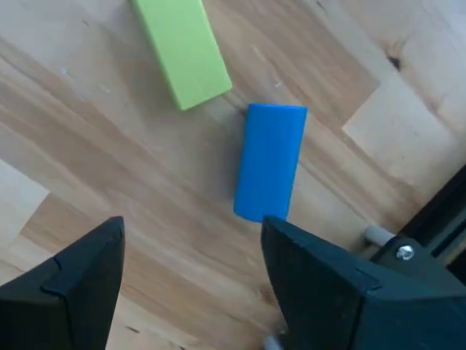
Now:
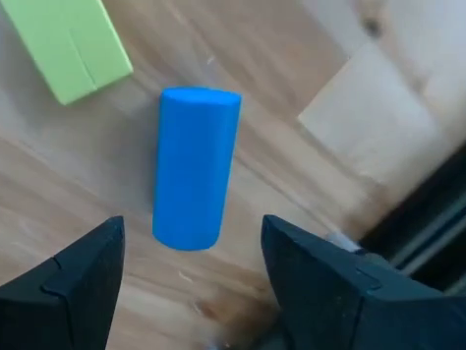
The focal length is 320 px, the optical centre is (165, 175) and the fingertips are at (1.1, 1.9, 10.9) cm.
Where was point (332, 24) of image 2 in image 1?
[366, 59]
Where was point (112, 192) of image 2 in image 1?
[202, 182]
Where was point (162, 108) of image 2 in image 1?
[249, 116]
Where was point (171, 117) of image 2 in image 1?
[255, 123]
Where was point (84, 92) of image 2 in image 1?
[198, 101]
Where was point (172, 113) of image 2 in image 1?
[256, 120]
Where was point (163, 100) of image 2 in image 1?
[250, 110]
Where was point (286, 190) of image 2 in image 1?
[333, 186]
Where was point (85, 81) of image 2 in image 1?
[201, 94]
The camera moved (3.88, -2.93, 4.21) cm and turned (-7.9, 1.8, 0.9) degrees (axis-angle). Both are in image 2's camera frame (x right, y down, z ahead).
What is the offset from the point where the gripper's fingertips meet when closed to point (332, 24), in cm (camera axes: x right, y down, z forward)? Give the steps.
Same point in image 1: (366, 59)
Lens distortion: small
With the camera's turn undone = (366, 59) rotated by (7.9, -1.8, -0.9) degrees = (362, 6)
Disparity in x = 362 - 332 = 30 px
Pixels from centre = 362 - 165 = 197 px
Depth = (focal length · move right - pixels from centre · move ahead) / disparity = (320 · 3.88 - 197 · 4.21) / 30 = (1241.6 - 829.37) / 30 = 412.23 / 30 = 13.7 cm
Right of the camera ≈ 7.3 cm
Down from the camera ≈ -6.6 cm
From the fingertips = (right, down, depth) - fingertips = (7.3, -6.6, 13.7) - (1.1, 1.9, 10.9) = (6.2, -8.5, 2.8) cm
Between the fingers? no
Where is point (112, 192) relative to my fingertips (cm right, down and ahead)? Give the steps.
Same point in image 1: (202, 182)
Lens distortion: small
With the camera's turn undone = (202, 182) rotated by (7.9, -1.8, -0.9) degrees = (192, 137)
Disparity in x = 192 - 112 = 80 px
Pixels from centre = 192 - 165 = 27 px
Depth = (focal length · move right - pixels from centre · move ahead) / disparity = (320 · 3.88 - 27 · 4.21) / 80 = (1241.6 - 113.67) / 80 = 1127.93 / 80 = 14.1 cm
Right of the camera = (x - centre x) · depth / focal length = (112 - 165) · 14.1 / 320 = -2.3 cm
Down from the camera = (y - centre y) · depth / focal length = (192 - 175) · 14.1 / 320 = 0.7 cm
From the fingertips = (right, down, depth) - fingertips = (-2.3, 0.7, 14.1) - (1.1, 1.9, 10.9) = (-3.4, -1.2, 3.2) cm
Between the fingers? no
